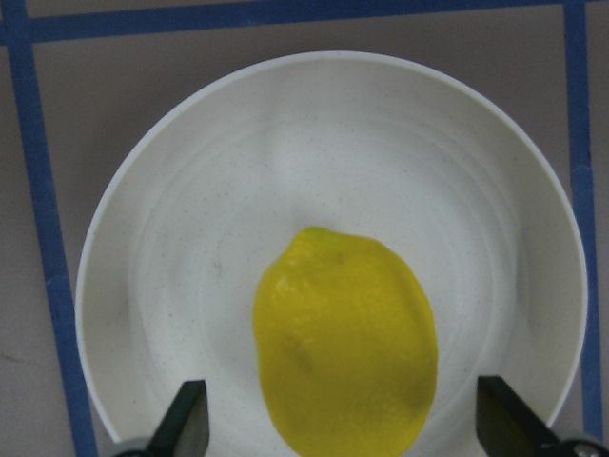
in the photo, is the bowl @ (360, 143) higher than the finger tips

Yes

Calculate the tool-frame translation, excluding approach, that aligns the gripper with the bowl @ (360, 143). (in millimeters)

Right: 10 millimetres and up: 92 millimetres

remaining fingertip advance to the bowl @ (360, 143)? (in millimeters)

Approximately 33 millimetres

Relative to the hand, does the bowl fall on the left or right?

Right

